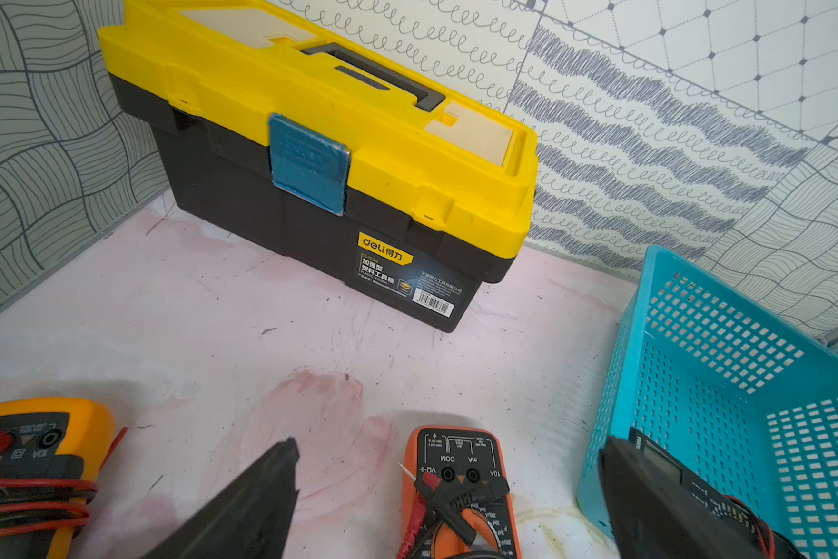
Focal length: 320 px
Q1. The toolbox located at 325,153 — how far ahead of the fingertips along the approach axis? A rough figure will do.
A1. The toolbox located at 325,153: 19cm.

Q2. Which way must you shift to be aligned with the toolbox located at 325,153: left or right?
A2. That's left.

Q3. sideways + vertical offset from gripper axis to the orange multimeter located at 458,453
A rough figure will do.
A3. Move 1cm right and 13cm down.

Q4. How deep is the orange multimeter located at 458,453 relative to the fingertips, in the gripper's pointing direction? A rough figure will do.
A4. Roughly 10cm.

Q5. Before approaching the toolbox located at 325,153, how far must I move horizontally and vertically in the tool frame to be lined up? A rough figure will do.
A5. You'd move 9cm left and 6cm up.

